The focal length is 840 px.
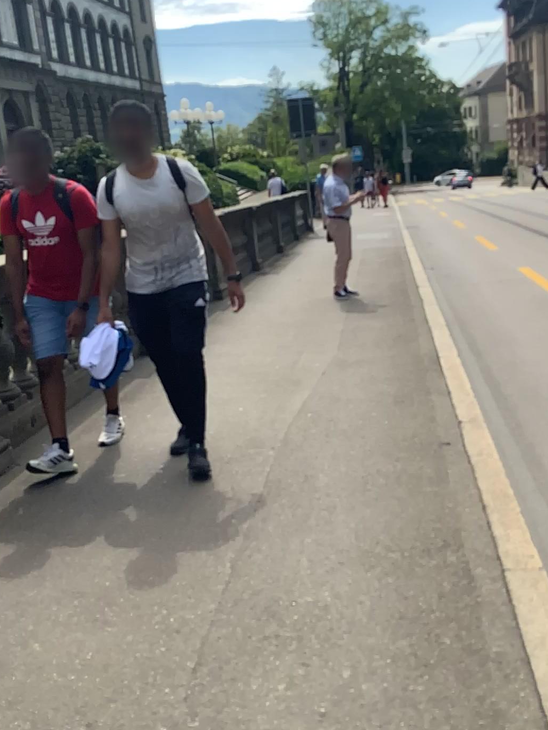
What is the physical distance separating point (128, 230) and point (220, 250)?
1.55 ft

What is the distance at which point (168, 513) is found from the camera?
380cm

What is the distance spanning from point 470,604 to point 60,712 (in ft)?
4.32

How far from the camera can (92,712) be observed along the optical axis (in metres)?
2.43

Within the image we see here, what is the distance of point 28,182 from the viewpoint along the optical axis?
4.24 meters

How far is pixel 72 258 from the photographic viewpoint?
4384 millimetres

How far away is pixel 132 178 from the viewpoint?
420 cm

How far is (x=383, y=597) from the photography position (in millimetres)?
2913

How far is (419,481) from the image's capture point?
389 cm

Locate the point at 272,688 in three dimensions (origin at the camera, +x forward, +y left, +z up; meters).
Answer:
(2.46, 0.00, -0.93)

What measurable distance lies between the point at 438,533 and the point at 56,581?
4.87 feet

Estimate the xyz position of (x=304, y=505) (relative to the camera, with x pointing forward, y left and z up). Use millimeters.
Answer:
(3762, -133, -624)

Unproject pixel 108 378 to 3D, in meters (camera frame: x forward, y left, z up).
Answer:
(4.27, 0.83, -0.06)

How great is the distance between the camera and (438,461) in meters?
4.11

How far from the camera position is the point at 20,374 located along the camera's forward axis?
14.9 feet

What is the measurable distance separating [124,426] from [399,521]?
211 cm
